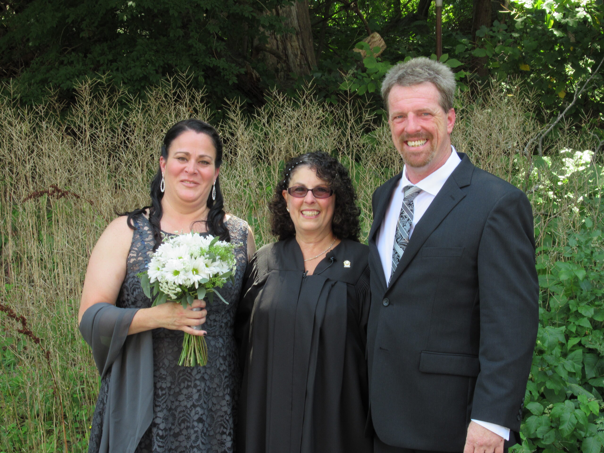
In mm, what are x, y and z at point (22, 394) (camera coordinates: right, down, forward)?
(-2095, 1260, 3789)

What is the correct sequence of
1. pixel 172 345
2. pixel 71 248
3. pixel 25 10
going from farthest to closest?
pixel 25 10
pixel 71 248
pixel 172 345

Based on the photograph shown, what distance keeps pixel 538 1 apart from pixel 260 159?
419 cm

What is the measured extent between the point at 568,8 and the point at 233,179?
478 cm

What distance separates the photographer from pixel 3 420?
368 centimetres

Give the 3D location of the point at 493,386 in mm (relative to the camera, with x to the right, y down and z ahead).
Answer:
(672, 559, 1771)

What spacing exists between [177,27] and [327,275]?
5.93 metres

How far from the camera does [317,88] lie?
8.21m

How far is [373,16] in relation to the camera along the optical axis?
494 inches

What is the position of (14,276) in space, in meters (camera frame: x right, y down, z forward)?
(-2.69, 0.47, 4.73)

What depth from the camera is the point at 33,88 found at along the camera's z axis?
281 inches

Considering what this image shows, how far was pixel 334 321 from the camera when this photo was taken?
2.35 meters

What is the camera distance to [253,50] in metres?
8.88

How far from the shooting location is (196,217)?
259cm

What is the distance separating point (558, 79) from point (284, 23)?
4.42m

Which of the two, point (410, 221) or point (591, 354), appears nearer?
point (410, 221)

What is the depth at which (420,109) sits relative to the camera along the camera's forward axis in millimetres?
2117

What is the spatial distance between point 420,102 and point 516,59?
643cm

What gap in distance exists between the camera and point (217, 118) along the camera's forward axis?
25.7ft

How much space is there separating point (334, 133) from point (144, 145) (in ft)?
7.72

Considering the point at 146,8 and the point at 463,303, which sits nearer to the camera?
the point at 463,303

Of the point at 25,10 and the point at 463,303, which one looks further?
the point at 25,10

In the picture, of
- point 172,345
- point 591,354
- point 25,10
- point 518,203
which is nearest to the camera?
point 518,203
